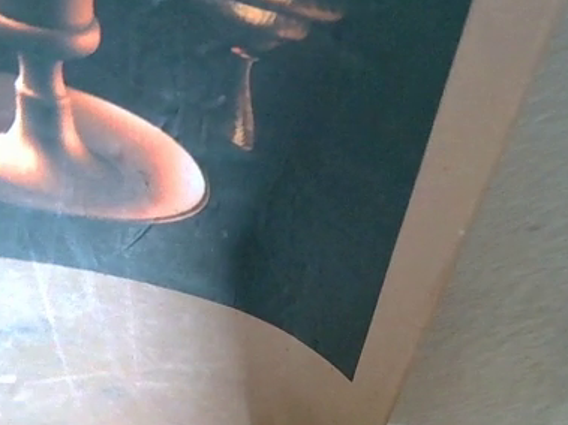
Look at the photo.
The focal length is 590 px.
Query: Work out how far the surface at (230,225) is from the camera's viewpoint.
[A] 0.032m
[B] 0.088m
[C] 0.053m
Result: [B] 0.088m
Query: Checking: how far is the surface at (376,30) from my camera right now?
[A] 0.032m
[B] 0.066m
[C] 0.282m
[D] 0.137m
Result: [B] 0.066m
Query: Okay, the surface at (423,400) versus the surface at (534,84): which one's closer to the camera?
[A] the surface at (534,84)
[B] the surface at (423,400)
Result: [A] the surface at (534,84)
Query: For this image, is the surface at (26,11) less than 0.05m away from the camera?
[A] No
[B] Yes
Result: [A] No
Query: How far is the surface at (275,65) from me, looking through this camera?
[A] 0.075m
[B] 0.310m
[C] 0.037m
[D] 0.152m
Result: [A] 0.075m
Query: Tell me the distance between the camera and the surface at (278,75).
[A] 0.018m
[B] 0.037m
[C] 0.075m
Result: [C] 0.075m
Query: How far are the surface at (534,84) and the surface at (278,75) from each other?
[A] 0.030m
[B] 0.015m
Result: [A] 0.030m
